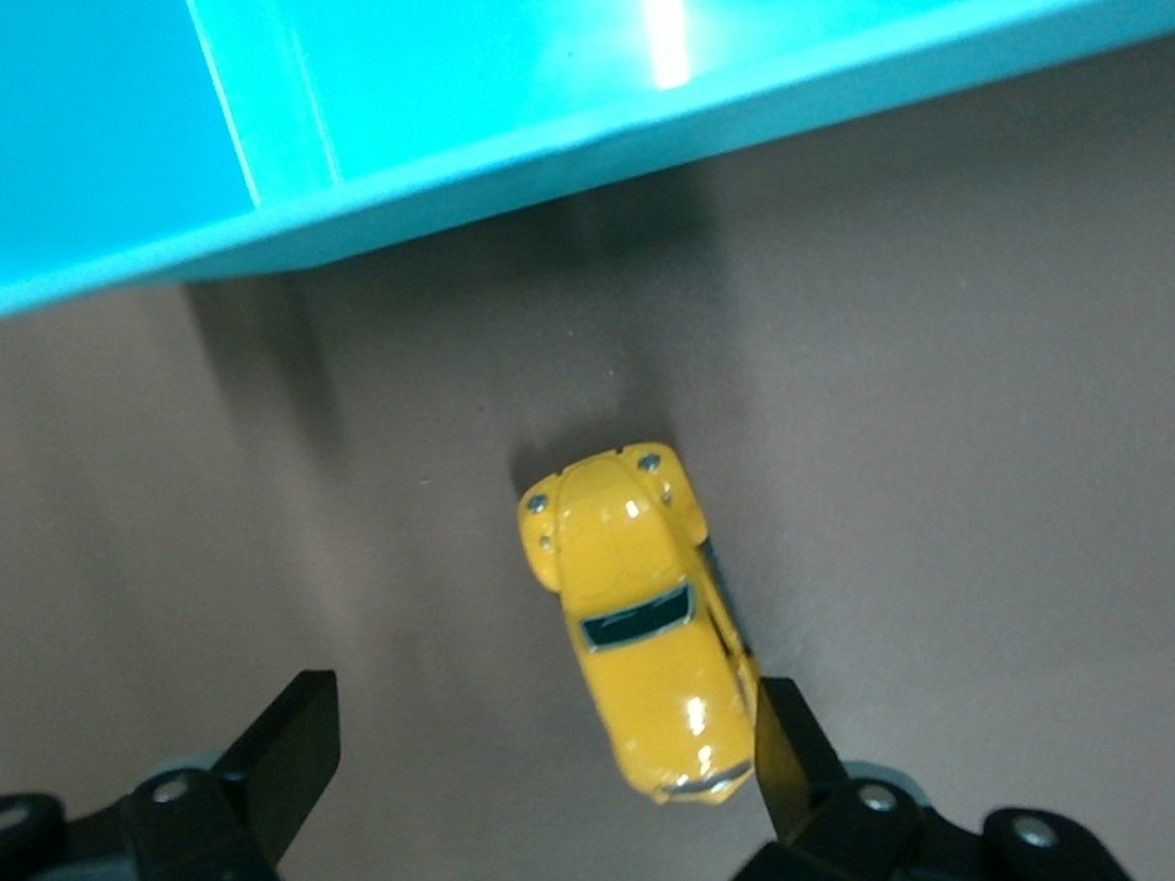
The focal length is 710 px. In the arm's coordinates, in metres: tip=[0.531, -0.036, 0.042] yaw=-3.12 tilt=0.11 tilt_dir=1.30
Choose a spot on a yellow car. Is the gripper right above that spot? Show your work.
Yellow car: pixel (614, 527)
Spot straight below the gripper: (564, 623)
Gap right in the image ≈ 0.015 m
Gap up in the image ≈ 0.037 m
Image right, in the arm's axes = (cos(yaw), sin(yaw)) = (cos(-3.12), sin(-3.12)) = (-1.000, -0.022)
Image up, in the arm's axes = (-sin(yaw), cos(yaw)) = (0.022, -1.000)
Move = gap right * image right + gap up * image up = 0.015 * (-1.000, -0.022) + 0.037 * (0.022, -1.000) = (-0.014, -0.037) m
Target = tip + move = (0.531, -0.036) + (-0.014, -0.037) = (0.517, -0.073) m
Length of the move = sqrt((-0.014)^2 + (-0.037)^2) = 0.040 m
Lined up (within 0.02 m)? 0.040 >= 0.02, so no
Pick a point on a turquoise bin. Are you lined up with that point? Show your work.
Turquoise bin: pixel (190, 138)
Spot straight below the gripper: (564, 623)
Gap right in the image ≈ -0.086 m
Gap up in the image ≈ 0.134 m
Image right, in the arm's axes = (cos(yaw), sin(yaw)) = (cos(-3.12), sin(-3.12)) = (-1.000, -0.022)
Image up, in the arm's axes = (-sin(yaw), cos(yaw)) = (0.022, -1.000)
Move = gap right * image right + gap up * image up = -0.086 * (-1.000, -0.022) + 0.134 * (0.022, -1.000) = (0.089, -0.132) m
Target = tip + move = (0.531, -0.036) + (0.089, -0.132) = (0.620, -0.168) m
Length of the move = sqrt(0.089^2 + (-0.132)^2) = 0.159 m
Lined up (within 0.02 m)? 0.159 >= 0.02, so no
